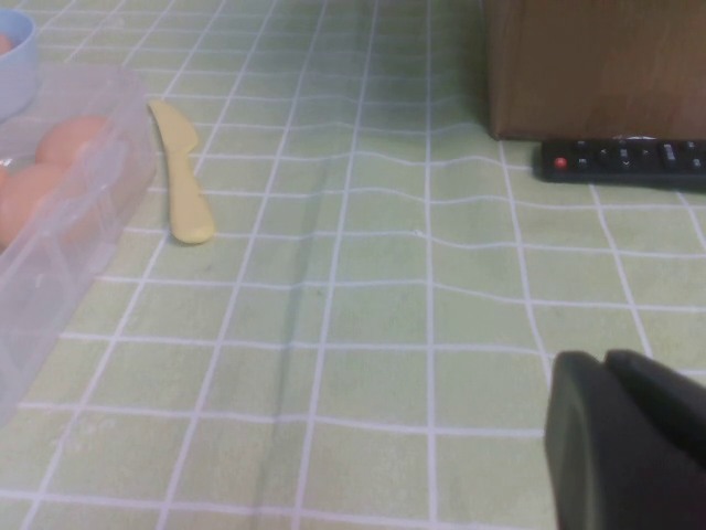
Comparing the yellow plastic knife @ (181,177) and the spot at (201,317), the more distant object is the yellow plastic knife @ (181,177).
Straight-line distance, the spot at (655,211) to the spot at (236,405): 25.0 cm.
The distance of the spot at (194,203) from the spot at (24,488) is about 18.2 cm.
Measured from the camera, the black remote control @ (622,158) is 39.4 cm away.
